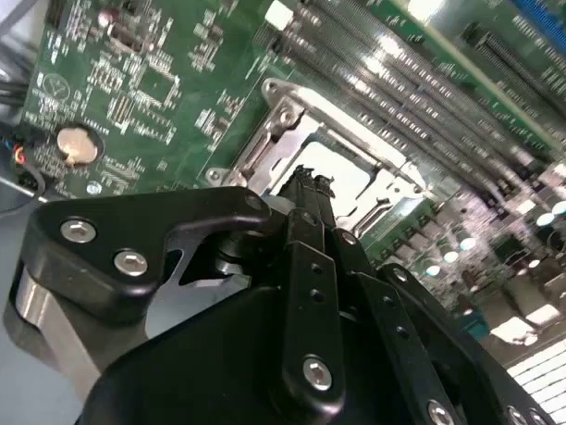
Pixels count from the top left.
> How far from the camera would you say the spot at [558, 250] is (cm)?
21.0 cm
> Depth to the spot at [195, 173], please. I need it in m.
0.196 m
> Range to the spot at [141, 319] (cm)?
7.1 cm
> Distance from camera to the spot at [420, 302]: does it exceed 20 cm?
no
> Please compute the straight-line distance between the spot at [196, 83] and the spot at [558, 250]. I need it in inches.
8.6 in
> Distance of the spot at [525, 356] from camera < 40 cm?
yes
